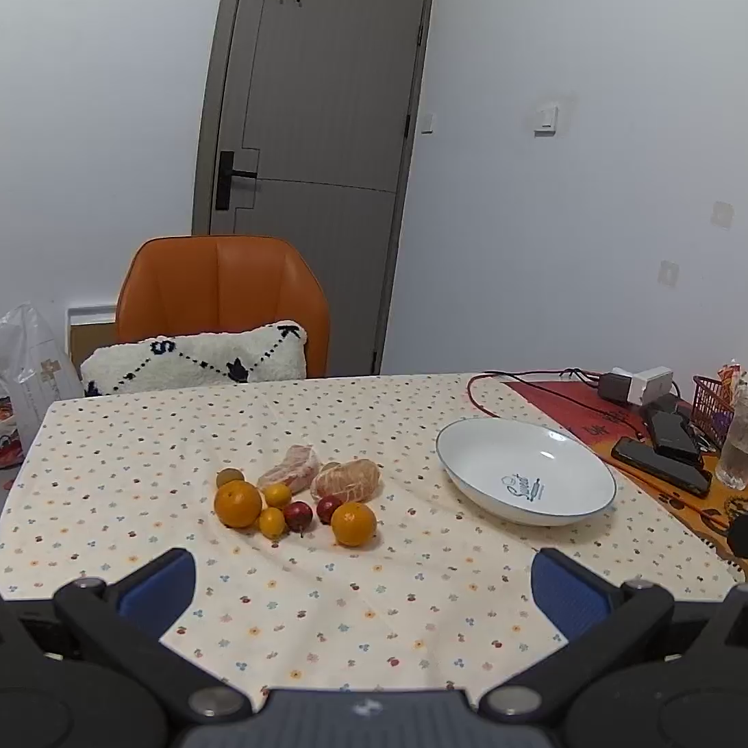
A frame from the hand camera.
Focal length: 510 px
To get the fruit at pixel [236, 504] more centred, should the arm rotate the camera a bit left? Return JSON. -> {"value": "yes"}
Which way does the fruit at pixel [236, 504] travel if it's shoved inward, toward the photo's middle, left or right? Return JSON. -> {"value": "right"}
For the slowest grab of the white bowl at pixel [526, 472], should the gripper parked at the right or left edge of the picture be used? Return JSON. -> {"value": "left"}
